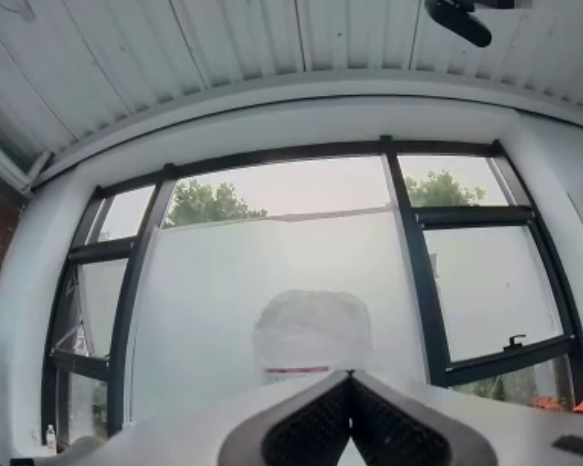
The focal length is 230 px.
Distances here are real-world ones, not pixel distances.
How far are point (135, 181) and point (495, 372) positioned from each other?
2840mm

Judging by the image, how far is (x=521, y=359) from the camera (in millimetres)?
633

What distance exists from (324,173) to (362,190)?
0.295 metres

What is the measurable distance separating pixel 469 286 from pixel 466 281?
2.8cm

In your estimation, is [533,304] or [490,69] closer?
[533,304]

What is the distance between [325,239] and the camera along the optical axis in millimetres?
1256

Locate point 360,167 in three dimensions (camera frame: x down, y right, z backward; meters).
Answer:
(-0.455, 0.456, -1.496)

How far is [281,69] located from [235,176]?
804mm

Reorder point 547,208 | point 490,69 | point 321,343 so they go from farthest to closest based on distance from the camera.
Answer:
point 490,69 > point 547,208 > point 321,343

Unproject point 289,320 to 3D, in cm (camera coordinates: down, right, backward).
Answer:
(16.8, -0.8, -42.9)

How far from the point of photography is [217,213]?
156.3 cm

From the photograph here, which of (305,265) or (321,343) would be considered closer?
(321,343)

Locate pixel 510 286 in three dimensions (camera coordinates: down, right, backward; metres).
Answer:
(0.256, 1.122, -0.833)

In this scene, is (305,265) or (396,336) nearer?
(396,336)

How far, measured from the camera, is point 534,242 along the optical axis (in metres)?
0.897

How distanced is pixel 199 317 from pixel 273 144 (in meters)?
1.221

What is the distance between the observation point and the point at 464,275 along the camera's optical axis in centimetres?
93.0

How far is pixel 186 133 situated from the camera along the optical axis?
158.8cm

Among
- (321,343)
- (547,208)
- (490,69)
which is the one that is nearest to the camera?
(321,343)

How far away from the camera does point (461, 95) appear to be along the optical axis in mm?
1186

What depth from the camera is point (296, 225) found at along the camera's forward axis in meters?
1.344

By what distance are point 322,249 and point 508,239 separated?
43.45 inches

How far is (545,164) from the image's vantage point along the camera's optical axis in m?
0.856
